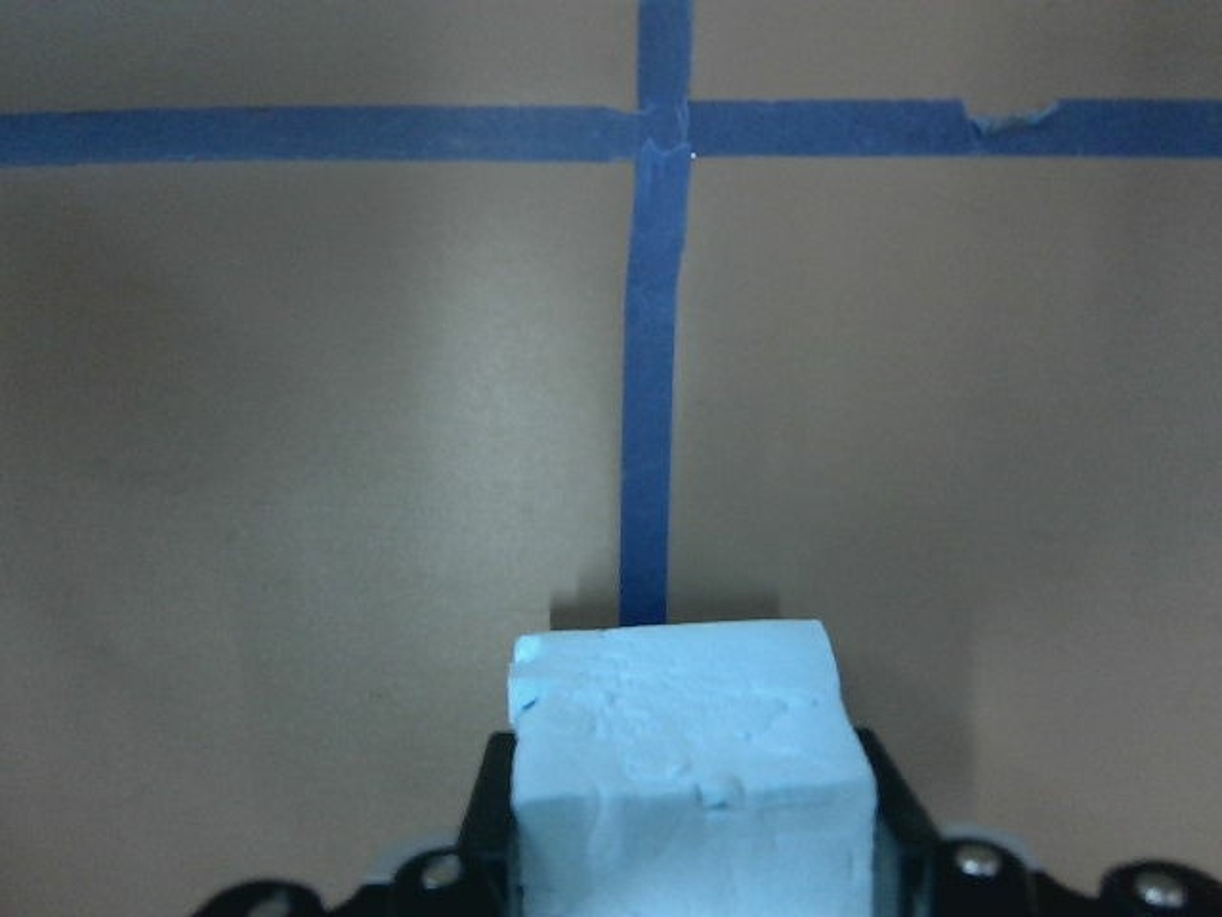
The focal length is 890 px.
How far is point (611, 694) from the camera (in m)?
0.154
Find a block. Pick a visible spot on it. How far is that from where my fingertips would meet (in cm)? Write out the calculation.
Where the fingertips would meet: at (680, 778), depth ~ 16.0 cm
Block: at (694, 778), depth ~ 13.6 cm
Ahead = object depth - fingertip depth = 13.6 - 16.0 = -2.4 cm
Right of the fingertips ~ 0.0 cm
Down from the fingertips ~ -0.8 cm
Straight-line distance = sqrt(ahead**2 + right**2 + down**2) = sqrt((-2.4)**2 + 0.0**2 + (-0.8)**2) = 2.5 cm
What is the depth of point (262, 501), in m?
0.190
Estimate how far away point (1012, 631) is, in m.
0.181
